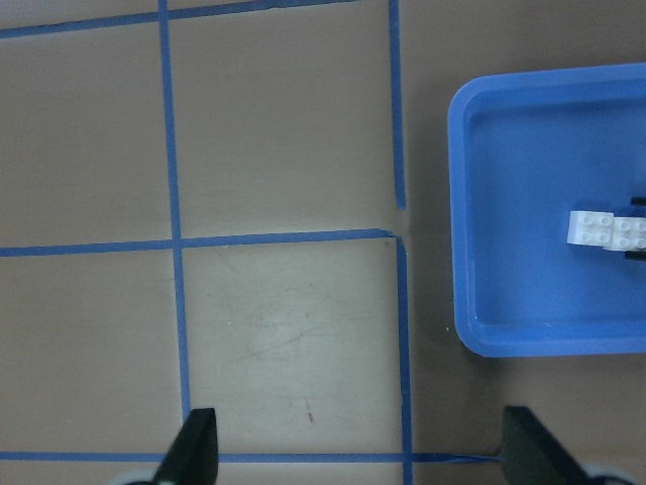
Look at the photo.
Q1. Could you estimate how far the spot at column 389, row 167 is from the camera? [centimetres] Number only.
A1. 48

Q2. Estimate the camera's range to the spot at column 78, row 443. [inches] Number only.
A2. 21

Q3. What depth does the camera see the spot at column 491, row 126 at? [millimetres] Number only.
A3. 465

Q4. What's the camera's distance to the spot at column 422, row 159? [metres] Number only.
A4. 0.47

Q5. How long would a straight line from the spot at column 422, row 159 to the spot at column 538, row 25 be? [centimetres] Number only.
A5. 17

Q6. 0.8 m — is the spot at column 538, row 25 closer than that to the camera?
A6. Yes.

